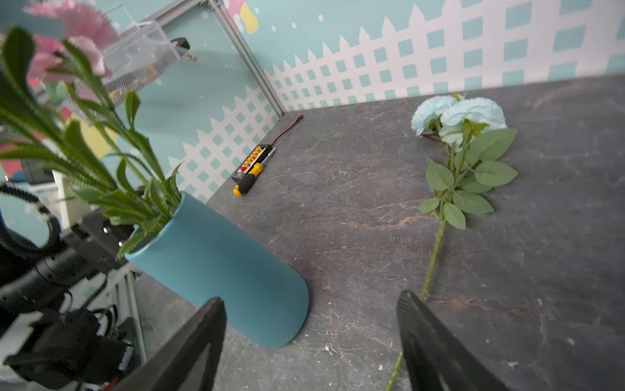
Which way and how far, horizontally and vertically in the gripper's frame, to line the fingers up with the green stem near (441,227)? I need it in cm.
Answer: The alignment correction needed for the green stem near (441,227) in the gripper's frame is 16.4 cm to the right and 7.2 cm down.
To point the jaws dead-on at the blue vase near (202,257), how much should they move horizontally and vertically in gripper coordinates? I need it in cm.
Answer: The sideways and vertical offset from the gripper's axis to the blue vase near (202,257) is 9.6 cm to the left and 5.2 cm down.
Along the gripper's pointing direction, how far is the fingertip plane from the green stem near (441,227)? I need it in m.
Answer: Roughly 0.161 m.
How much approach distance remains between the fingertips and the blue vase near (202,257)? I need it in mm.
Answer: The blue vase near (202,257) is 88 mm ahead.
